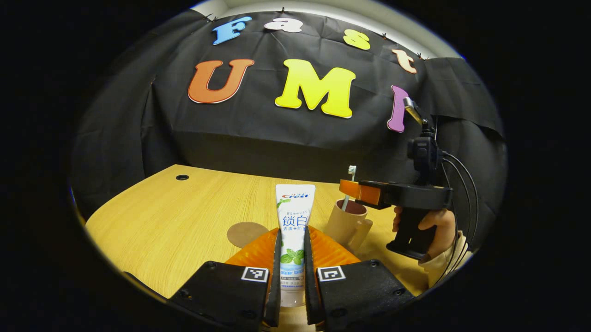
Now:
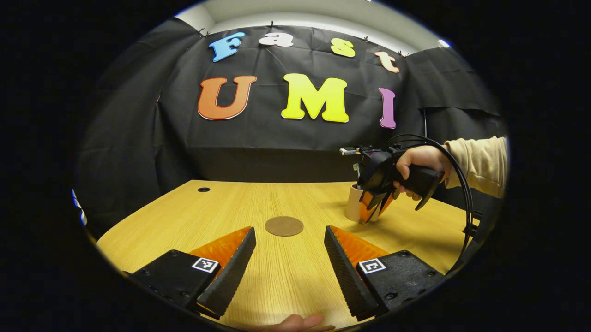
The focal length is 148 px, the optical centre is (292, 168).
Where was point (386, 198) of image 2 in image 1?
moved
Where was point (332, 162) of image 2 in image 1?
[325, 161]
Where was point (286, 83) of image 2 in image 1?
[286, 69]
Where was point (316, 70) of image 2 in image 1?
[322, 58]
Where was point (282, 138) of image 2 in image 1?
[272, 128]
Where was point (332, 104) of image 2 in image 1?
[335, 96]
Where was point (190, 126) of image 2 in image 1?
[178, 109]
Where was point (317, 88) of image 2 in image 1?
[321, 77]
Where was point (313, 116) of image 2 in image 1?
[311, 107]
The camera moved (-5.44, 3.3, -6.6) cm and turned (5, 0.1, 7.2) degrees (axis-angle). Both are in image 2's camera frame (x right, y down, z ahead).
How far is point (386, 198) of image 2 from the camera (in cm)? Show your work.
Match in image 1: it moved, so can't triangulate
Estimated depth ~ 26.3 cm
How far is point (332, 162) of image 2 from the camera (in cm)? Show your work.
Match in image 1: (325, 161)
Lens distortion: small
With the camera's turn undone = (325, 161) rotated by (-5, -0.1, -7.2) degrees = (324, 170)
Disparity in x = 324 - 332 = -8 px, too small to triangulate
Estimated depth ~ 68.7 cm
